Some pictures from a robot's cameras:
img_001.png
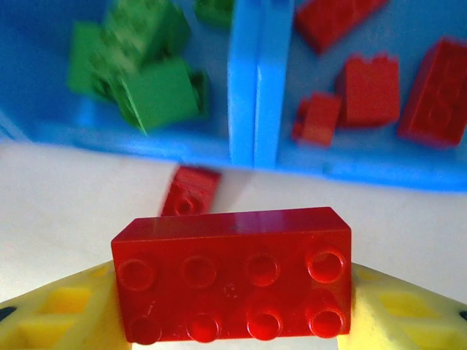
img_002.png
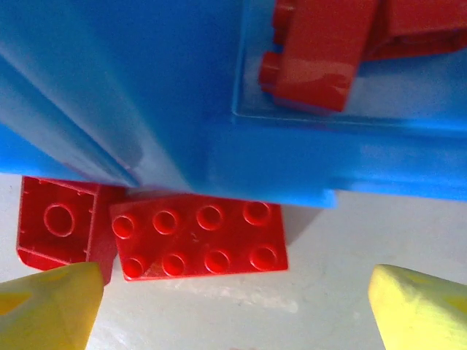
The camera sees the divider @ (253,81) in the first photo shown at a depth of 113 millimeters.
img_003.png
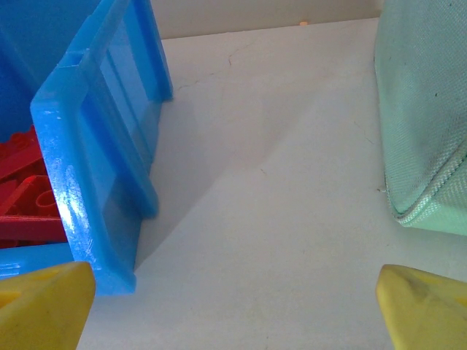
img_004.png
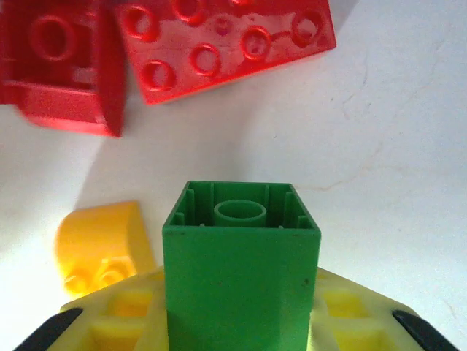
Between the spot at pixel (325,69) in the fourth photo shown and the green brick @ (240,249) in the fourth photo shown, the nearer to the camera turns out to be the green brick @ (240,249) in the fourth photo shown.
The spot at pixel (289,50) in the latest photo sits 87 millimeters from the camera.
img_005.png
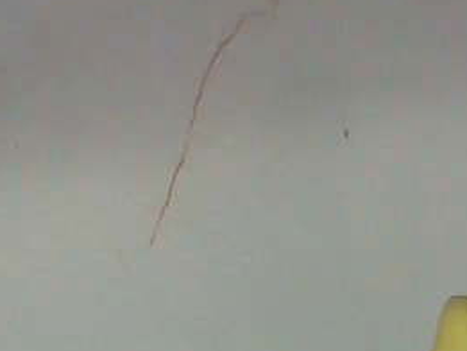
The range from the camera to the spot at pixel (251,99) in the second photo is 106 millimeters.
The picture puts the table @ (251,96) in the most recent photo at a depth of 205 millimeters.
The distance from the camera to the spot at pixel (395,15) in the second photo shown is 74 millimeters.
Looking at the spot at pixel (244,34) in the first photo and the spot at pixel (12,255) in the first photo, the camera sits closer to the spot at pixel (244,34) in the first photo.
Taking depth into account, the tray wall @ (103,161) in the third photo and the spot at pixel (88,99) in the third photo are 34 millimeters apart.
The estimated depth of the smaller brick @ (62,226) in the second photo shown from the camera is 109 millimeters.
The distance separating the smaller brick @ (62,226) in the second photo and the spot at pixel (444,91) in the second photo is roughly 147 millimeters.
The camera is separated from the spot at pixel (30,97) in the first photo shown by 164 millimeters.
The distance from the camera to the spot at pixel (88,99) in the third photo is 119 millimeters.
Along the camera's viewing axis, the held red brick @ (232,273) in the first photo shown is 74 millimeters out.
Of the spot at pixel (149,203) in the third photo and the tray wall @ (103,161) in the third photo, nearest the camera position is the tray wall @ (103,161) in the third photo.
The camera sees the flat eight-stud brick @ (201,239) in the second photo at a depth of 101 millimeters.
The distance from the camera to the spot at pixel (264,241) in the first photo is 73 millimeters.
